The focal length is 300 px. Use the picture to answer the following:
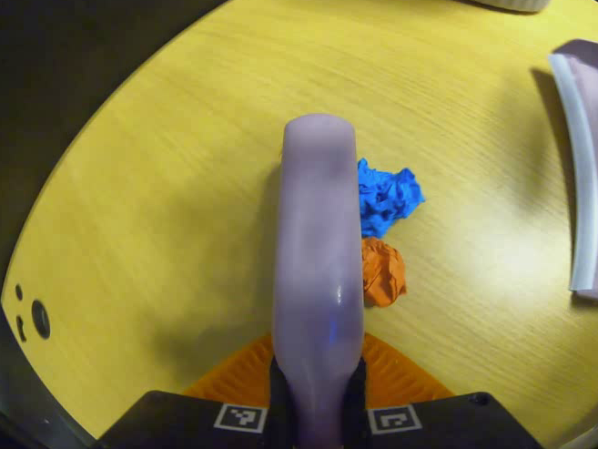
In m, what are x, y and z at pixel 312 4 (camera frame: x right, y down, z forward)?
(0.011, -0.279, 0.237)

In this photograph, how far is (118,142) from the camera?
0.841 ft

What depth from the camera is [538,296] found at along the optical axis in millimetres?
144

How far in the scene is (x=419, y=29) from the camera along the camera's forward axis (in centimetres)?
20.2

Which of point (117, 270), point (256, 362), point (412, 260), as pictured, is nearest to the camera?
point (256, 362)

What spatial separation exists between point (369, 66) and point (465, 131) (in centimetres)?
10.1

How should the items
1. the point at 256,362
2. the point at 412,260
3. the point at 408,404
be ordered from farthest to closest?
the point at 412,260
the point at 256,362
the point at 408,404

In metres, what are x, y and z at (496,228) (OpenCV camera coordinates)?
(0.131, 0.005, 0.161)

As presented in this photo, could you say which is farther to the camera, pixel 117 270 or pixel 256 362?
pixel 117 270

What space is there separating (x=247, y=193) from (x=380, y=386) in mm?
163

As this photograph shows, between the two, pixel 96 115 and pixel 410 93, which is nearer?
pixel 410 93

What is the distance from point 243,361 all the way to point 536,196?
0.22 metres

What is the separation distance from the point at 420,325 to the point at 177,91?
1.031ft

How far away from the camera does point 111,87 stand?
261mm

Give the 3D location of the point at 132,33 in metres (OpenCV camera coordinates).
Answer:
(-0.189, -0.231, 0.212)

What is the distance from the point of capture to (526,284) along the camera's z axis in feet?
0.49

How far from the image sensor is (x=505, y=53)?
0.593ft

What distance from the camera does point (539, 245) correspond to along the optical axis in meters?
0.15

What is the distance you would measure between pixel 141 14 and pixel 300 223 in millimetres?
316

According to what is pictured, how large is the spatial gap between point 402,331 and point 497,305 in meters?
0.07

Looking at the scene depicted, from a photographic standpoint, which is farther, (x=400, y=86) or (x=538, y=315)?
(x=400, y=86)

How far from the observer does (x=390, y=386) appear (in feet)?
0.30

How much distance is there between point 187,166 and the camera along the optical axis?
0.23 metres
